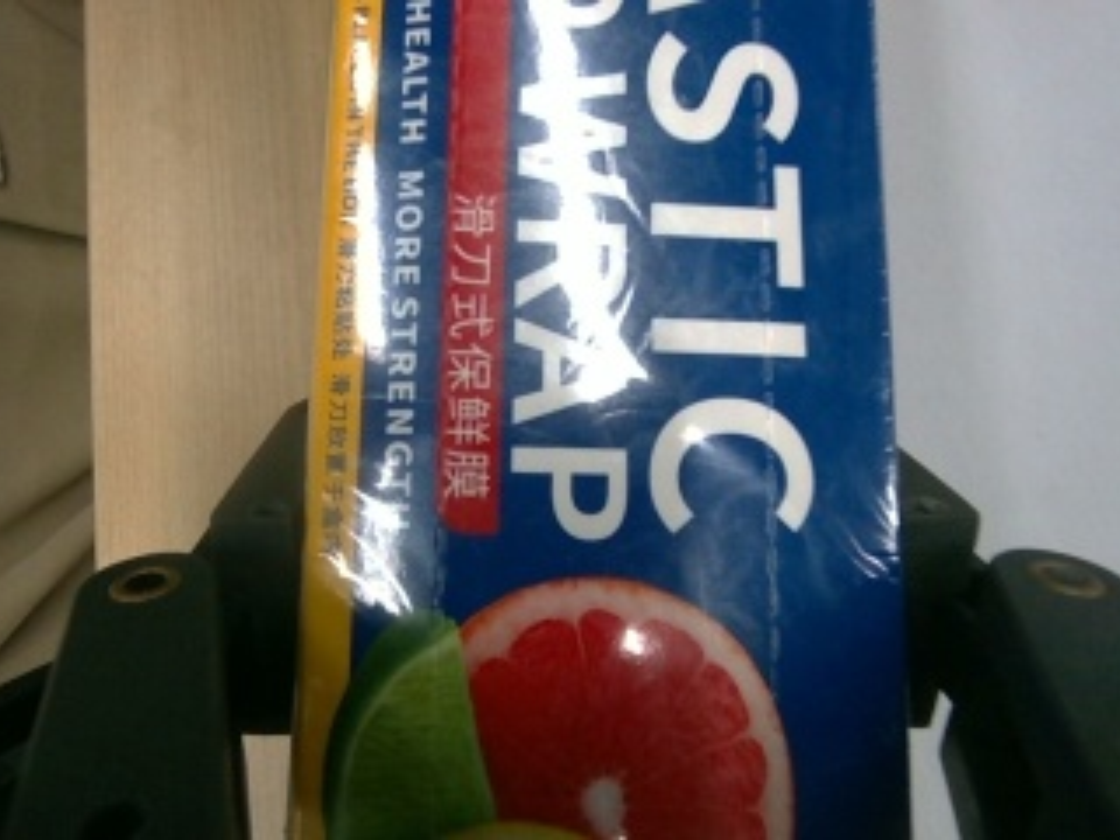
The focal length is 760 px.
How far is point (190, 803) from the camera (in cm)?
4.8
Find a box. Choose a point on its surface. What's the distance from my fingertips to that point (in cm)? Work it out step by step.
Where the fingertips would meet: pixel (576, 463), depth ≈ 11.2 cm
Box: pixel (603, 621), depth ≈ 6.7 cm
Forward = object depth − fingertip depth = 6.7 − 11.2 = -4.5 cm
Right of the fingertips ≈ -0.1 cm
Down from the fingertips ≈ 1.1 cm
Straight-line distance = √(forward² + right² + down²) = √((-4.5)² + (-0.1)² + 1.1²) = 4.6 cm
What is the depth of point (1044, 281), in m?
0.164
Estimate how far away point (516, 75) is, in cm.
7.4
